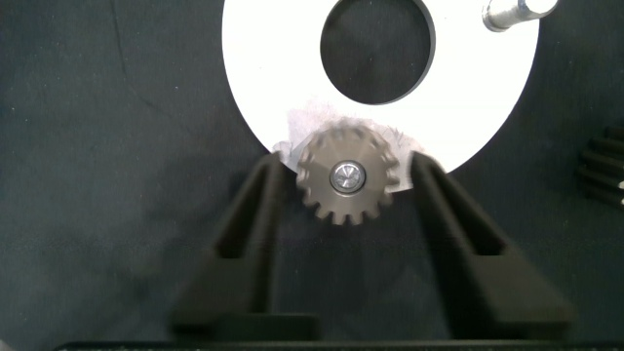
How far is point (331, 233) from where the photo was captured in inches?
6.94

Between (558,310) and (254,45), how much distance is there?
13.7 centimetres

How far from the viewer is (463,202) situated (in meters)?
0.092

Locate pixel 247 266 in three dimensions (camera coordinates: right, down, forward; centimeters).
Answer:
(-1.6, 2.1, 7.4)

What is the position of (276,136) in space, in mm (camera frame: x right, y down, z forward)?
(-19, -19, 151)

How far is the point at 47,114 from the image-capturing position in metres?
0.161

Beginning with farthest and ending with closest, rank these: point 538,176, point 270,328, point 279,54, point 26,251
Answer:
point 26,251 → point 538,176 → point 279,54 → point 270,328

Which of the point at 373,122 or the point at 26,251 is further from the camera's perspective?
the point at 26,251

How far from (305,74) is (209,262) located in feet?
0.318

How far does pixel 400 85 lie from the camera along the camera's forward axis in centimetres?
14.8

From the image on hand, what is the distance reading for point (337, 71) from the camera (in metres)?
0.147

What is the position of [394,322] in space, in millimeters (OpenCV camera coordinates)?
(48, 90, 193)

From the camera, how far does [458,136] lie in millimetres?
149

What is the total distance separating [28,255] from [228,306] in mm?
196

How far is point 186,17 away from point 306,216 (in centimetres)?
11.3

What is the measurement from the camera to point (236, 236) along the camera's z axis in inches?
3.29

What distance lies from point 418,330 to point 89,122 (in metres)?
0.220

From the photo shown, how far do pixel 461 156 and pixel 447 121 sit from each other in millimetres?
19

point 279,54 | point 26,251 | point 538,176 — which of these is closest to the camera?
point 279,54

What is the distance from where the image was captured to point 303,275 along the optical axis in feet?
0.608

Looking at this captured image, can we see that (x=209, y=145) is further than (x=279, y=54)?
Yes

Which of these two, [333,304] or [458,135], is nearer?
[458,135]

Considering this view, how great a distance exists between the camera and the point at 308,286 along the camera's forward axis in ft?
0.615
